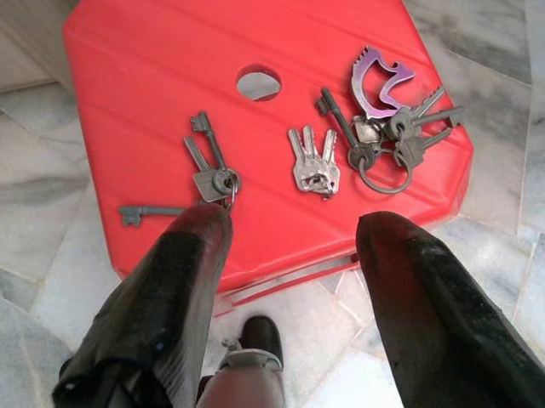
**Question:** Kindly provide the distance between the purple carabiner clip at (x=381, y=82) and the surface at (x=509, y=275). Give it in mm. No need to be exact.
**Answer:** approximately 600 mm

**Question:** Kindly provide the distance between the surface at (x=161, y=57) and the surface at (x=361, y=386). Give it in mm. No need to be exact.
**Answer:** approximately 611 mm

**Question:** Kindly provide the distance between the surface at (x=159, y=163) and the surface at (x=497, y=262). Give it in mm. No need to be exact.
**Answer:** approximately 682 mm

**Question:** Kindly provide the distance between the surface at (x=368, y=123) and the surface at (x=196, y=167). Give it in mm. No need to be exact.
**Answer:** approximately 122 mm

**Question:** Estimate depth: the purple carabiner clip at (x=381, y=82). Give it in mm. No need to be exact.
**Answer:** approximately 248 mm

